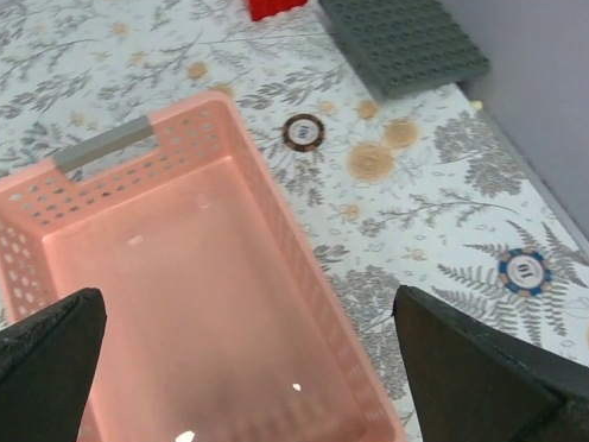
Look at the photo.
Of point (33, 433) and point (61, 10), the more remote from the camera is point (61, 10).
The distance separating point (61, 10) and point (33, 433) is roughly 57.1 cm.
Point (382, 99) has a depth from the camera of 49.6 cm.
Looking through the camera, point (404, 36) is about 50.6 cm away.
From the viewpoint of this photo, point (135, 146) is 46.7 cm away.
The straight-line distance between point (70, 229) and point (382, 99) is 31.3 cm.
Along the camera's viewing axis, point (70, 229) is 44.8 cm out.
